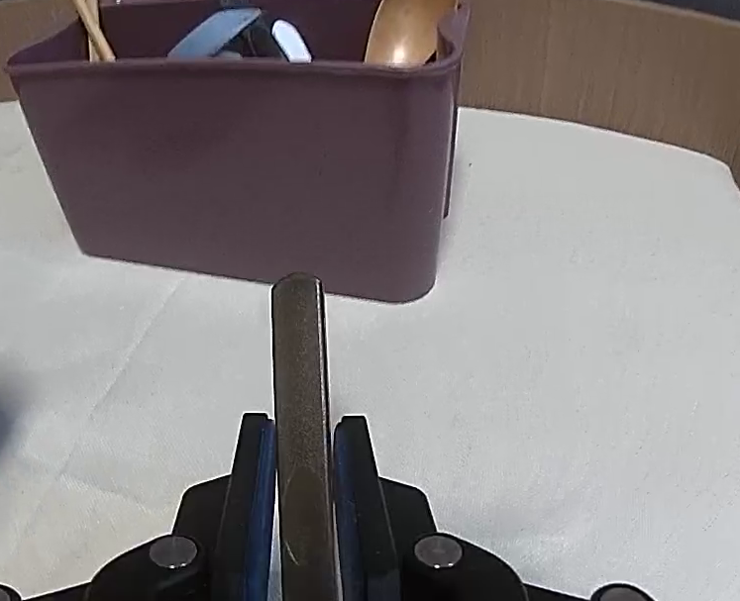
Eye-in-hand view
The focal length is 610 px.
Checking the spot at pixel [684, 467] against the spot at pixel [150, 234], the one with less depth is the spot at pixel [684, 467].
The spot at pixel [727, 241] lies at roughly 28.3 centimetres from the camera.
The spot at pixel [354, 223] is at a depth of 22.7 centimetres.
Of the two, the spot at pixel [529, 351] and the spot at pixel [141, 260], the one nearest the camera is the spot at pixel [529, 351].
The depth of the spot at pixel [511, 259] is 27.2 centimetres.
